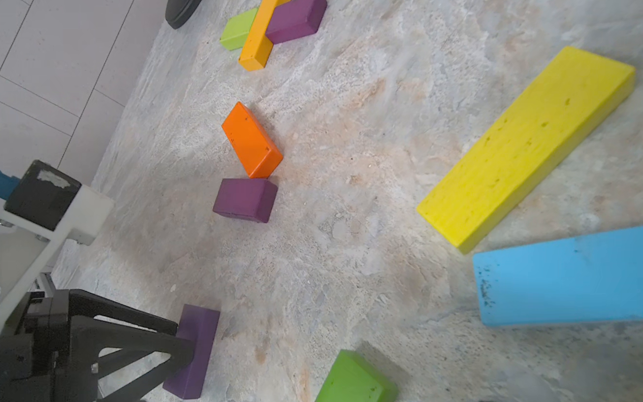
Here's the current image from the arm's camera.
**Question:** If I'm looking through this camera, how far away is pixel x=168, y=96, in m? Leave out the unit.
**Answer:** 0.497

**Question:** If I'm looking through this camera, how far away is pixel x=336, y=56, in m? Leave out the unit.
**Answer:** 0.276

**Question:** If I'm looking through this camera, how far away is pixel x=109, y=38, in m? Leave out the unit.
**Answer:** 0.663

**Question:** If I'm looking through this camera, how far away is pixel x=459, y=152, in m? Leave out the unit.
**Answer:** 0.179

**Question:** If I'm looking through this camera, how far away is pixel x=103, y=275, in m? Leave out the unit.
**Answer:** 0.420

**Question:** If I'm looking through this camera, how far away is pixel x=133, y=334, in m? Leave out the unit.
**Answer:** 0.206

